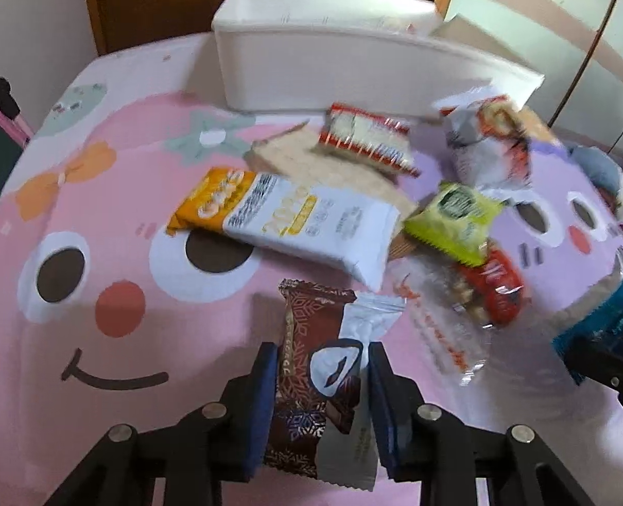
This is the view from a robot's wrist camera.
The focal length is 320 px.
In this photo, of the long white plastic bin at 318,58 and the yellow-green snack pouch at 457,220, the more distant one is the long white plastic bin.
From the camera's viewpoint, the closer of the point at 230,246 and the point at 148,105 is the point at 230,246.
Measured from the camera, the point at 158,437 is 6 cm away.
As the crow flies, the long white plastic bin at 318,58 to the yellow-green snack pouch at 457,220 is 16 cm.
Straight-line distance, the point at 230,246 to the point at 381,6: 42 cm.
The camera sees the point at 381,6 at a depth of 34 cm.
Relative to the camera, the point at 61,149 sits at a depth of 22 cm.
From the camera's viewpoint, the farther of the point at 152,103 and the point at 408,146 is the point at 152,103.
